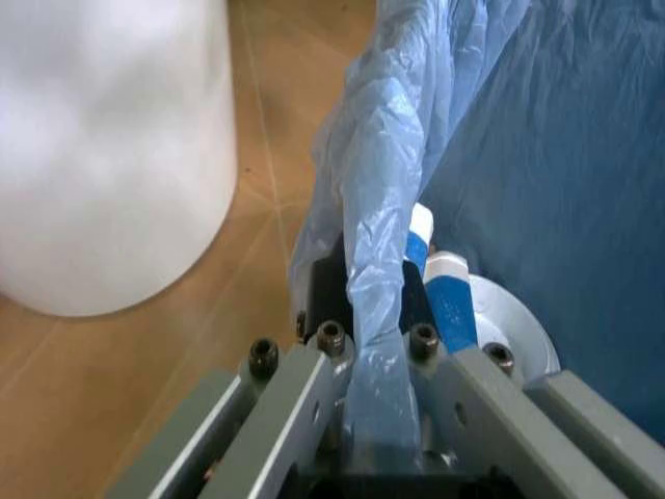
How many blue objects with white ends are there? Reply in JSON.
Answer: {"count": 2}
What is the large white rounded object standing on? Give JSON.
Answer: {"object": "large white rounded object", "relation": "on", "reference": "orange-brown tiled floor"}
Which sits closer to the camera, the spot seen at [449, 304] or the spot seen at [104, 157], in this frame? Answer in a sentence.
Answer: The closer one is the spot seen at [449, 304].
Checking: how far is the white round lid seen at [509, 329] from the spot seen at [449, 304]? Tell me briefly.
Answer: approx 6.5 cm
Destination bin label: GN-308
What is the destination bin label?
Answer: The destination bin label is GN-308.
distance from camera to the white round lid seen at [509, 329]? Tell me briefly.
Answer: Estimated at 23.2 cm.
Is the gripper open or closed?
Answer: Closed on something
